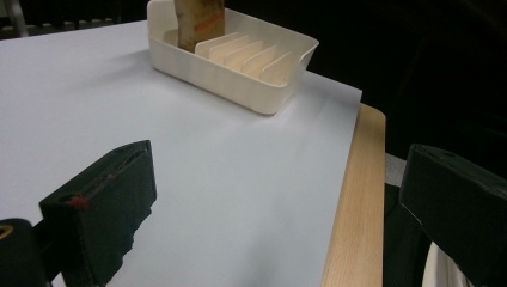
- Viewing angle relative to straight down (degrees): 54°
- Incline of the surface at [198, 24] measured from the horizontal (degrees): 79°
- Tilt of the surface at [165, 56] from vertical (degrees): 9°
